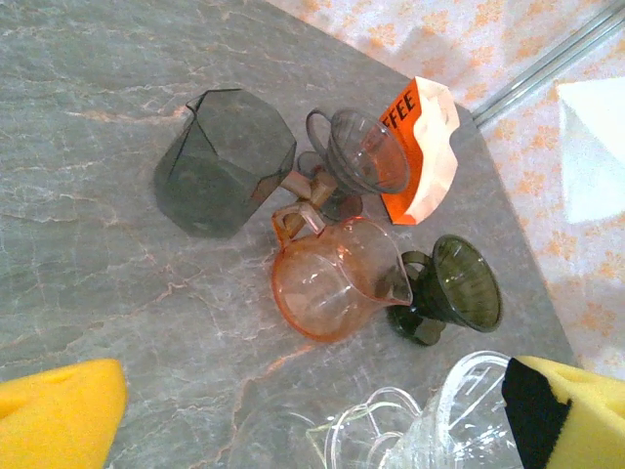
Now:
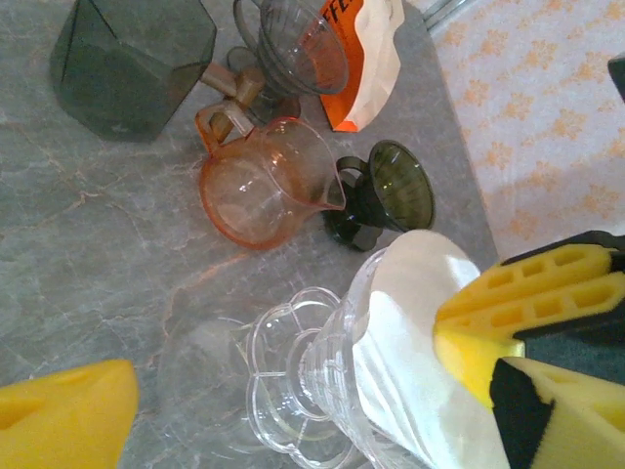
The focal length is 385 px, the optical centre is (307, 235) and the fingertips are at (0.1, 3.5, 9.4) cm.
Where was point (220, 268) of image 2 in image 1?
[287, 359]
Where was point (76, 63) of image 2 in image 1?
[179, 174]
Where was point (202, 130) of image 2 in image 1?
[277, 227]
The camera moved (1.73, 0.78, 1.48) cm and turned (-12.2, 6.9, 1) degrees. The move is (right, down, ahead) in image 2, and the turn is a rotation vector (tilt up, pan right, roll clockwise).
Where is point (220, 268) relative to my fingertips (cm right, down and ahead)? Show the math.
In image 1: (287, 359)
Lens distortion: small
Without the rotation = (287, 359) rotated by (12.2, -6.9, -1) degrees = (243, 275)
Shift in x = 243 - 220 = 23 px
Pixels from centre = 243 - 307 = -64 px
Depth = (focal length * move right - pixels from centre * move ahead) / shift = (385 * 1.73 - (-64) * 1.48) / 23 = (666.05 - (-94.72)) / 23 = 760.77 / 23 = 33.1 cm
Right of the camera = (x - centre x) * depth / focal length = (220 - 307) * 33.1 / 385 = -7.5 cm
Down from the camera = (y - centre y) * depth / focal length = (268 - 235) * 33.1 / 385 = 2.8 cm
Offset = (right, down, depth) - fingertips = (-7.5, 2.8, 33.1) - (0.1, 3.5, 9.4) = (-7.6, -0.7, 23.7) cm
Is that point where the fingertips would close? no
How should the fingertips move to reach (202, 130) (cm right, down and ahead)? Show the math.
In image 1: (277, 227)
Lens distortion: small
Without the rotation = (277, 227) rotated by (12.2, -6.9, -1) degrees = (227, 143)
Shift in x = 227 - 202 = 25 px
Pixels from centre = 227 - 307 = -80 px
Depth = (focal length * move right - pixels from centre * move ahead) / shift = (385 * 1.73 - (-80) * 1.48) / 25 = (666.05 - (-118.4)) / 25 = 784.45 / 25 = 31.4 cm
Right of the camera = (x - centre x) * depth / focal length = (202 - 307) * 31.4 / 385 = -8.6 cm
Down from the camera = (y - centre y) * depth / focal length = (130 - 235) * 31.4 / 385 = -8.6 cm
Offset = (right, down, depth) - fingertips = (-8.6, -8.6, 31.4) - (0.1, 3.5, 9.4) = (-8.7, -12.1, 22.0) cm
Is that point where the fingertips would close? no
